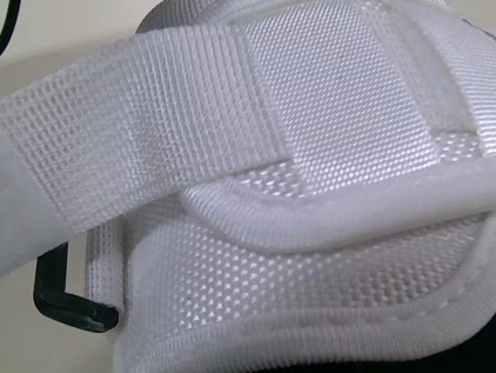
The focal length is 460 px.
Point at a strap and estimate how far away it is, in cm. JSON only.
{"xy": [163, 113], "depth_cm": 7.1}
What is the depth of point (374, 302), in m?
0.06
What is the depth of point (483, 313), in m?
0.06
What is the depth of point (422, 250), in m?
0.06
